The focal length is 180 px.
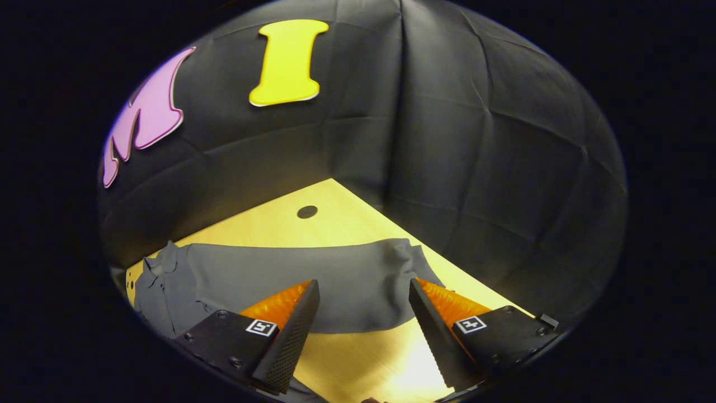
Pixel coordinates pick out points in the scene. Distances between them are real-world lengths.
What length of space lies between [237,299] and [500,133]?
2.575 feet

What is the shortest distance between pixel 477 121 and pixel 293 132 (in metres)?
0.529

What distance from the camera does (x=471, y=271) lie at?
55.8 cm

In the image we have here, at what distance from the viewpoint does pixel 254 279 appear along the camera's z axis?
267 mm

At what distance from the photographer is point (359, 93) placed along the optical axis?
440 millimetres

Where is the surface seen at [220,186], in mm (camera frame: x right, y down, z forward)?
(-362, -60, 365)

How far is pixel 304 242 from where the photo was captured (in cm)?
34.9

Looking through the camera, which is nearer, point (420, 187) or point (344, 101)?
point (344, 101)

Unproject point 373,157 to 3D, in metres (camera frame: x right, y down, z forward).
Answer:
(0.050, -0.190, 0.596)

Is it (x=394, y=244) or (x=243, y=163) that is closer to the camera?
(x=394, y=244)

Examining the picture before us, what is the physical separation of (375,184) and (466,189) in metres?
0.320

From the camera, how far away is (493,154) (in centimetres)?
40.4

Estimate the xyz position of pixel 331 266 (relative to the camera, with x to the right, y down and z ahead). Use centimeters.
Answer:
(-4.8, 11.7, 29.2)

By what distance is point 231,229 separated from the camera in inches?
15.51

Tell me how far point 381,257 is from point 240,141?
42.1cm

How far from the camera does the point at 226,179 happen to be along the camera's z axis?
36.8cm

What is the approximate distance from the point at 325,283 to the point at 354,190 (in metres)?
0.440

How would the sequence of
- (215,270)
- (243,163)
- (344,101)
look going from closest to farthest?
(215,270) < (243,163) < (344,101)

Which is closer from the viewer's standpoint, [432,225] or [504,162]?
[504,162]

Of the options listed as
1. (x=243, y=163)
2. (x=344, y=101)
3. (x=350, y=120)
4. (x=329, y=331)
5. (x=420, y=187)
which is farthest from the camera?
(x=420, y=187)

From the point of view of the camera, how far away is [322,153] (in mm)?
518

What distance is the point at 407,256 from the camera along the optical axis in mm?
256

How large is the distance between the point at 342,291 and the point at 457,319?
0.206 m
